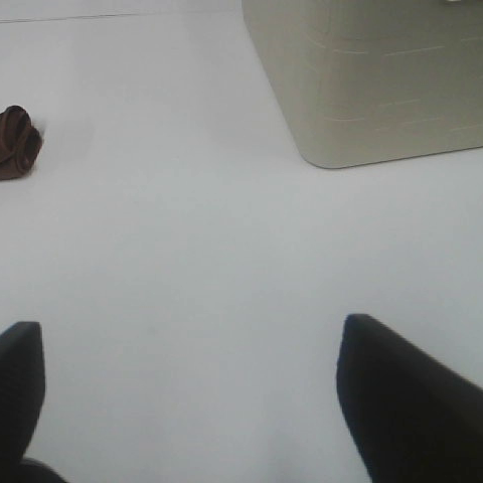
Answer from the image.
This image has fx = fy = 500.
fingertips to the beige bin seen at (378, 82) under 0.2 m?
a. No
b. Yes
a. No
